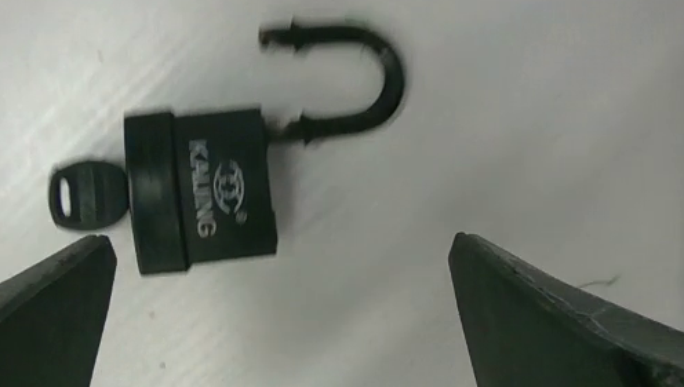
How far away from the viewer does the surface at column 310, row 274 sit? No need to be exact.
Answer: About 233 millimetres.
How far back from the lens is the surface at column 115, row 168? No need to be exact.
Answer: Estimated at 210 millimetres.
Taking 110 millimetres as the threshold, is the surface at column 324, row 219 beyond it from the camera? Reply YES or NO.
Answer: YES.
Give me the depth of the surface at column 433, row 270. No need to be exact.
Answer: The depth is 237 millimetres.
